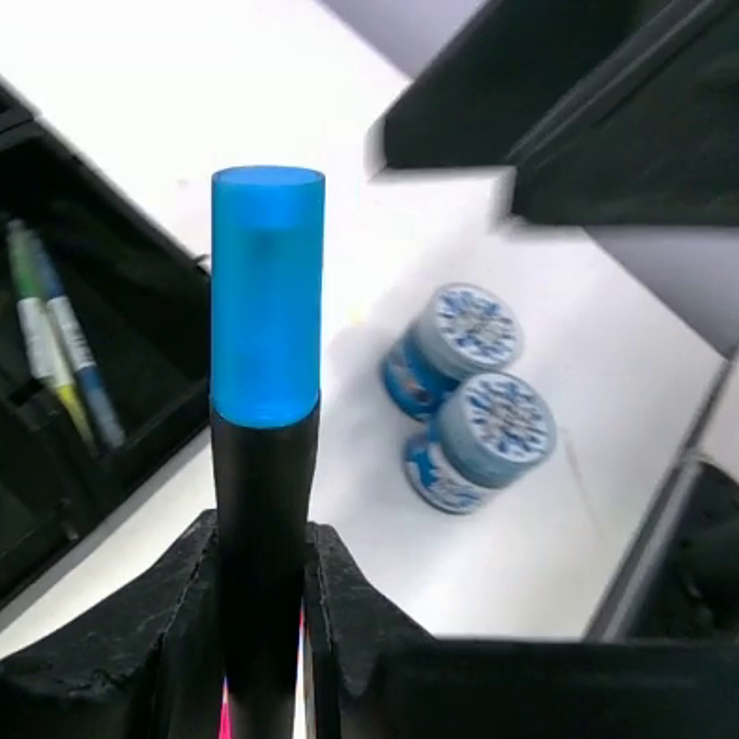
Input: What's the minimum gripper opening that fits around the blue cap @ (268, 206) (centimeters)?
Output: Just about 1.5 centimetres.
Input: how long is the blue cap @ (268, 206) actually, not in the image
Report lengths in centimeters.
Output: It's 3.6 centimetres long.
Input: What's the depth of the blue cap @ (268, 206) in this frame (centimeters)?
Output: 9.4 centimetres.
